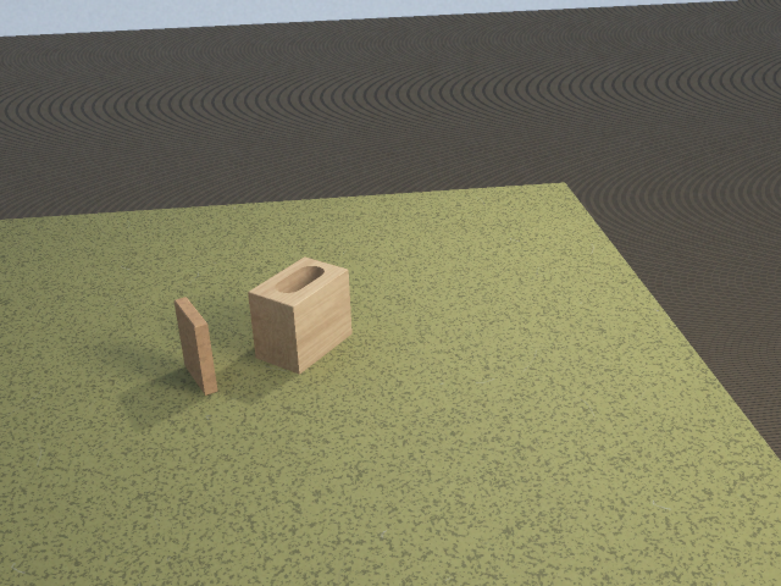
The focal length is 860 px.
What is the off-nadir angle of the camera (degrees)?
roughly 61°
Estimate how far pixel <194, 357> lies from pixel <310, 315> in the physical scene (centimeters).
roughly 9.4 centimetres
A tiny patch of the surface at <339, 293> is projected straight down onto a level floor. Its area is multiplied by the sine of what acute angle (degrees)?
roughly 0°
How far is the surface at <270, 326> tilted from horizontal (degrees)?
roughly 90°
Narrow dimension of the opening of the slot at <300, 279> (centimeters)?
roughly 2.3 centimetres
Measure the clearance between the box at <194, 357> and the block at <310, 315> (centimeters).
roughly 4.3 centimetres
